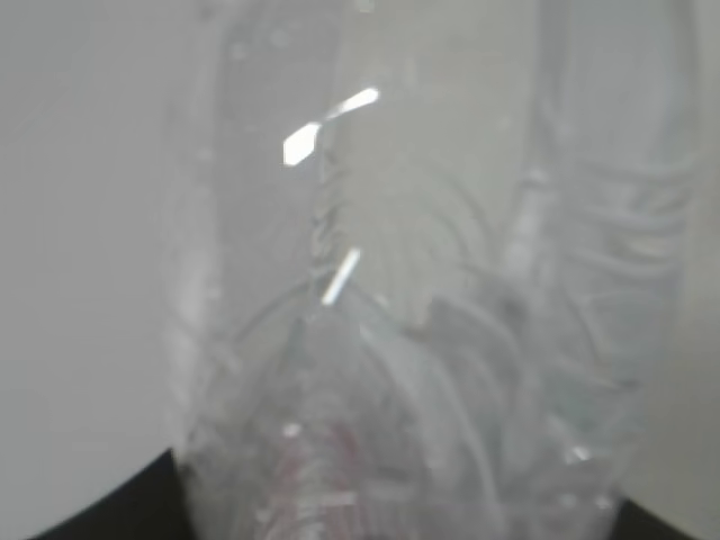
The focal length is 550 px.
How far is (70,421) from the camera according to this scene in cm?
31.5

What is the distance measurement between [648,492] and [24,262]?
1.130 feet

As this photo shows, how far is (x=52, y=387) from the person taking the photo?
1.036 feet

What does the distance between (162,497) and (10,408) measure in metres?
0.30

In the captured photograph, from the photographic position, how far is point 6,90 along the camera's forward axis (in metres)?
0.33

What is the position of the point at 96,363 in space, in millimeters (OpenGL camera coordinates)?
(-149, -63, -315)

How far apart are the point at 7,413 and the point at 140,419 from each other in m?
0.08

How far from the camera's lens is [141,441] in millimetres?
311

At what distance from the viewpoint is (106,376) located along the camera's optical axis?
31.5 cm

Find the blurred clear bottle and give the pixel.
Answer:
[426, 314]

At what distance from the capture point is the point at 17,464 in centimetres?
31.3

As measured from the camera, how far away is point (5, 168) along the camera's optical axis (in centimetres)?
32.2

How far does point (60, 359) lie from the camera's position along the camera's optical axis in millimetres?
316

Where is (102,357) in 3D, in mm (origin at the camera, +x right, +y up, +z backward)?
(-146, -60, -316)

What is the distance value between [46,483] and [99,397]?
0.180 ft
